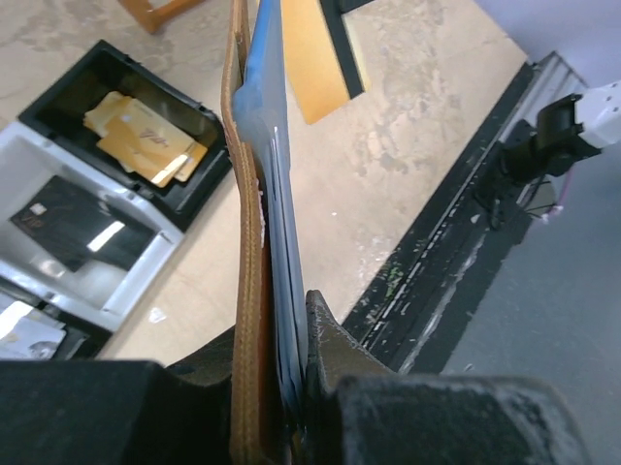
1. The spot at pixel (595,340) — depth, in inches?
23.6 inches.
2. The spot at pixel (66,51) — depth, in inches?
17.7 inches.
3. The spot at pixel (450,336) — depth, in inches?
20.4 inches.
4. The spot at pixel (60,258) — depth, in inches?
15.3 inches.
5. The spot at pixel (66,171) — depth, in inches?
15.0 inches.
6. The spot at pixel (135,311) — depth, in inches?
16.3 inches.
